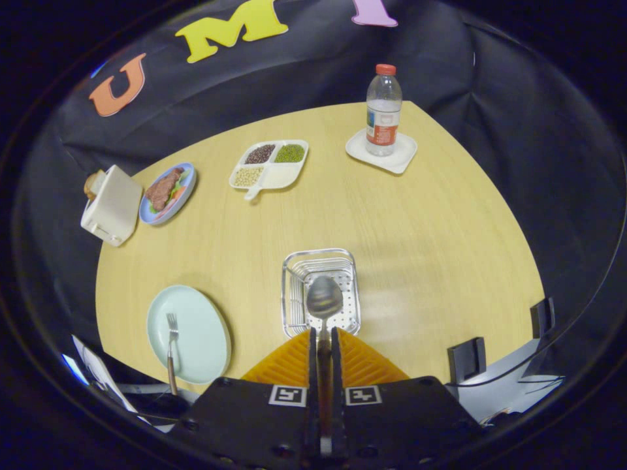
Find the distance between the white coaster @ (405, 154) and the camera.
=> 0.372 metres
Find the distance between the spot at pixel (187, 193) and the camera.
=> 0.429 metres
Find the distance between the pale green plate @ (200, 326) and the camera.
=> 0.283 metres
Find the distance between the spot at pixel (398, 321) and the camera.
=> 0.242 metres
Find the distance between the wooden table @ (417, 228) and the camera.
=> 0.303 metres
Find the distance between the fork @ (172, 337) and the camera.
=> 0.275 metres
